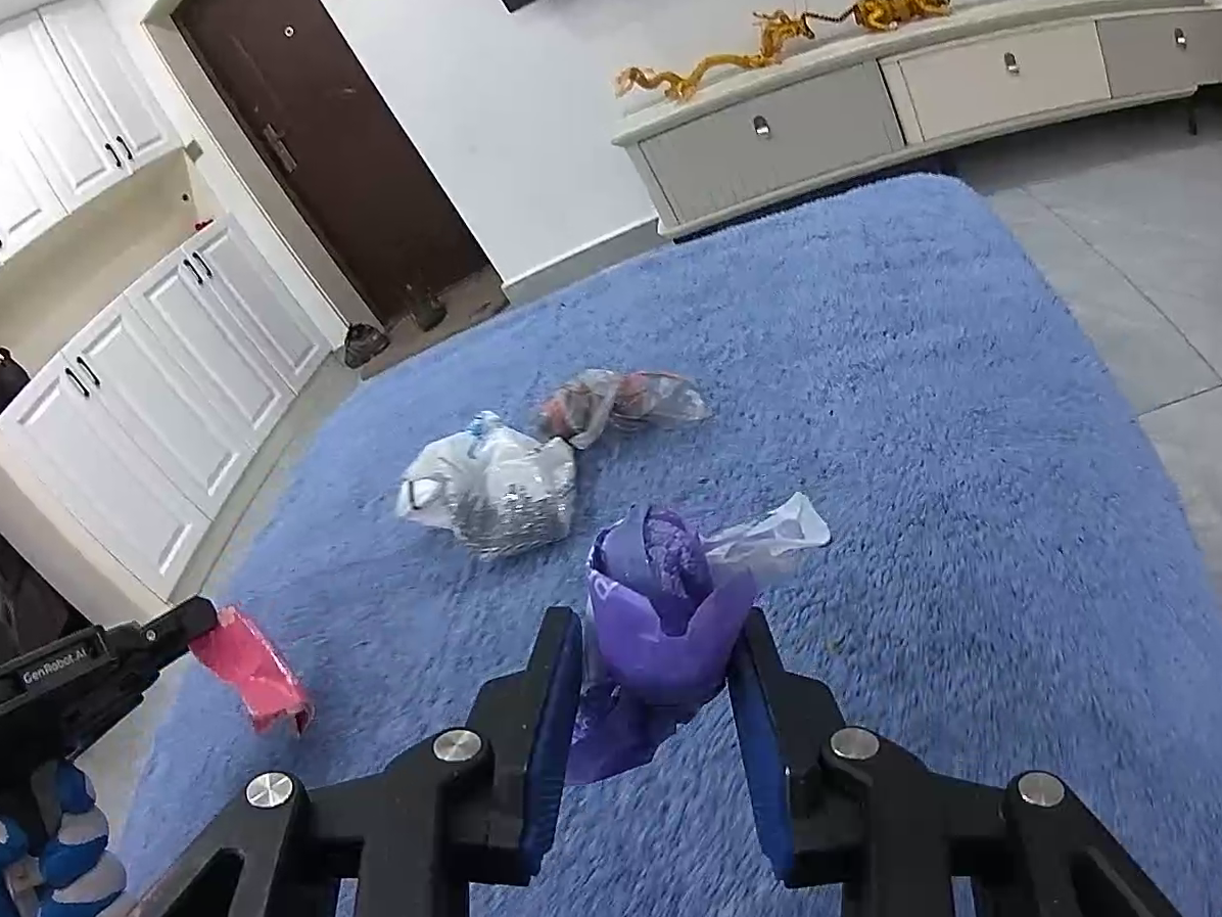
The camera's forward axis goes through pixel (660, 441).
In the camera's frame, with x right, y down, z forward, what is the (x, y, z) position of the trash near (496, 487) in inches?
(-2.7, 0.3, 10.8)

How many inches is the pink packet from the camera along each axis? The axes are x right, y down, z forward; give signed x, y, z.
(-7.7, 3.4, 9.4)

